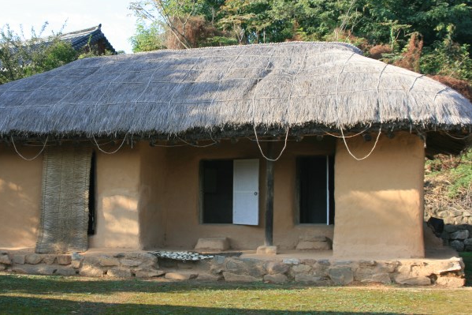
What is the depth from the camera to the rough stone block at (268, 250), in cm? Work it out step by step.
Edges: (256, 249), (277, 250)
Real size parallel to the image plane ≈ 35.2 cm
Size in the image = √((277 − 256)² + (250 − 249)²) = 21 px
Focal length ≈ 630 px
Depth = focal length × real size / size in the image = 630 × 35.2 / 21 = 1056.0 cm
